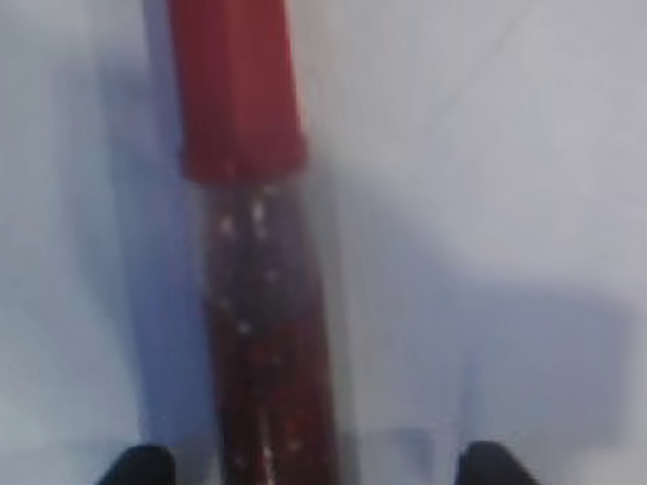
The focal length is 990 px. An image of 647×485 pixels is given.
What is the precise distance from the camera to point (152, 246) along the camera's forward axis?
4.41 inches

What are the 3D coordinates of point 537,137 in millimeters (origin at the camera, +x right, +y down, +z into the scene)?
(24, -12, 112)

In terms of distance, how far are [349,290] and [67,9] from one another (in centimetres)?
4.4

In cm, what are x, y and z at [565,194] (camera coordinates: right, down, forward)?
(2.8, -0.5, 11.4)

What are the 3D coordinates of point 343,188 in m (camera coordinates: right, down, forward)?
(0.002, -0.006, 0.111)

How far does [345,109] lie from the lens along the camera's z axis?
0.11 metres

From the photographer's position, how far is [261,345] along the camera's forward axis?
0.352ft

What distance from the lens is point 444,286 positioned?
116mm

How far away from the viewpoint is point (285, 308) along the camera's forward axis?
0.11 metres

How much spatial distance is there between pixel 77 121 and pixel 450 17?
0.04 m

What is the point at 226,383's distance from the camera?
0.360ft

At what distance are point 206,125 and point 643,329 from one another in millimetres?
59

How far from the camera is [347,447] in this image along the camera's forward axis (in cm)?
12.2

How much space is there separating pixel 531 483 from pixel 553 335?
0.02 meters

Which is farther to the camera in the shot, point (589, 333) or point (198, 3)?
point (589, 333)

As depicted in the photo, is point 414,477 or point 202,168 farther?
point 414,477

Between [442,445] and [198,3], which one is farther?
[442,445]

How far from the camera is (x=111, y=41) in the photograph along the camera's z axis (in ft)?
0.34

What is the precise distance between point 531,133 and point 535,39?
1.0cm

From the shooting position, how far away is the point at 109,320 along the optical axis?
0.11 m
